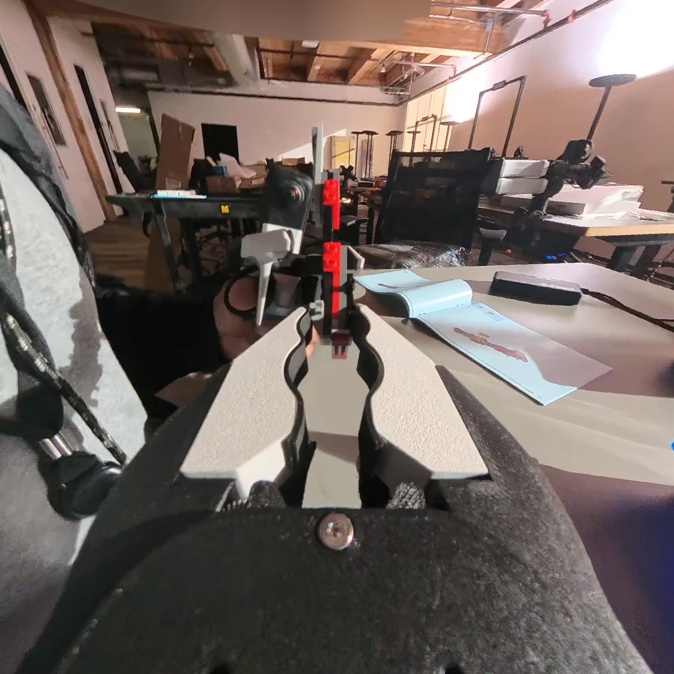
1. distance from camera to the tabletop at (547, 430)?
I'd say 24 cm.
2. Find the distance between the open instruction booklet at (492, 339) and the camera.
The camera is 36 cm from the open instruction booklet at (492, 339).
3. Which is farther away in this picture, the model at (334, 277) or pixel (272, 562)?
It would be the model at (334, 277).
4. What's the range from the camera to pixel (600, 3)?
That's 325 cm.
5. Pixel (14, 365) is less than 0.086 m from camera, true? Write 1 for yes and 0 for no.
0
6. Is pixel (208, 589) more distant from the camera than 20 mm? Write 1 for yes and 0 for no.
1
